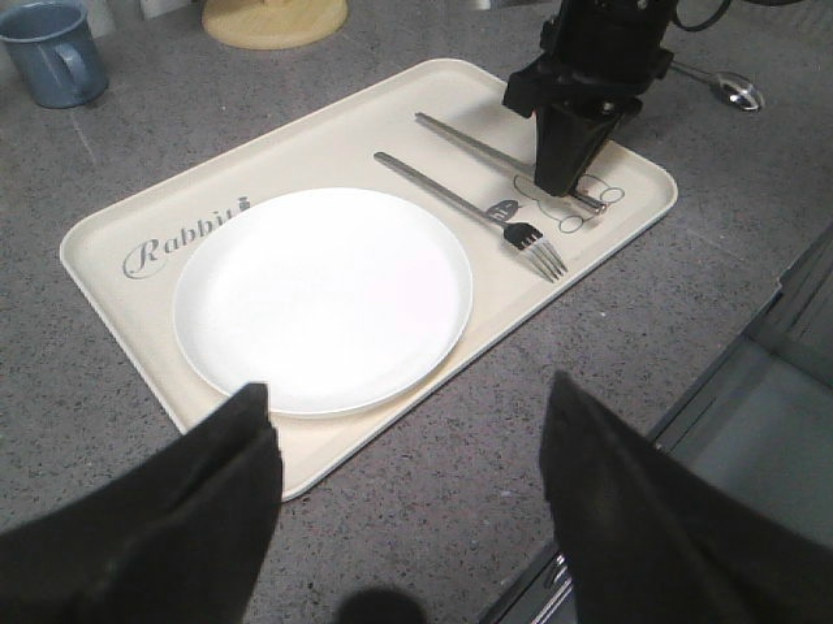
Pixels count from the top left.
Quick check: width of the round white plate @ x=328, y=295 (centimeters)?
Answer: ~18.0 cm
